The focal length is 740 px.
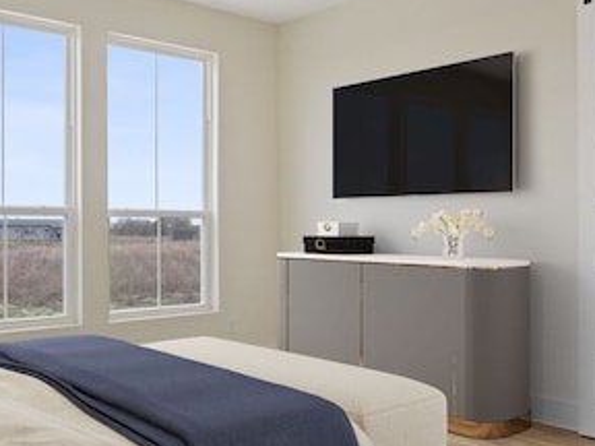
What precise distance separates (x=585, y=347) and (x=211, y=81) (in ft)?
10.7

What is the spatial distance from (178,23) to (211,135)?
0.83 m

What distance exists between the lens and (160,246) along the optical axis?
5.30 m

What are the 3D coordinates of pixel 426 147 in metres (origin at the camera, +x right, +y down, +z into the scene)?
(0.82, -0.47, 4.69)

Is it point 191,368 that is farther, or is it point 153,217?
point 153,217

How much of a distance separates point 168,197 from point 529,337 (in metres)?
2.67

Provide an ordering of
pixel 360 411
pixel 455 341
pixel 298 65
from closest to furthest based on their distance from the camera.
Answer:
pixel 360 411 → pixel 455 341 → pixel 298 65

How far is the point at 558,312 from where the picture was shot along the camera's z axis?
397cm

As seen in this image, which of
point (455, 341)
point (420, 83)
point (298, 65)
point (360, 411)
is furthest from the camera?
point (298, 65)

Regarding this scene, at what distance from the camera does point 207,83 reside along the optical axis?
5610 mm

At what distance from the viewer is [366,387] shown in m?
2.41

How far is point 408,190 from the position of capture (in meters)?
4.81

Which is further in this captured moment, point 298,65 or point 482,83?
point 298,65

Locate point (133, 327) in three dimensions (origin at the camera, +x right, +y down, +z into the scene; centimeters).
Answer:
(-111, 71, 505)

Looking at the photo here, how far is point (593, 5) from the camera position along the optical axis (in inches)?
149

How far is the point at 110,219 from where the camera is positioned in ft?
16.4

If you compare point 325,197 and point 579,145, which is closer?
point 579,145

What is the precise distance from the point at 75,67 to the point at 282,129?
5.54 ft

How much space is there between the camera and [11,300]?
460cm

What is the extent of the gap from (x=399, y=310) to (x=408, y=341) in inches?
7.0

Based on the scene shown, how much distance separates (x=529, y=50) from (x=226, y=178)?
7.93ft

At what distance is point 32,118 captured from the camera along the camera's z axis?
4.70m

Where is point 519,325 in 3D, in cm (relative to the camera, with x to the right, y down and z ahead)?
(118, 54, 393)
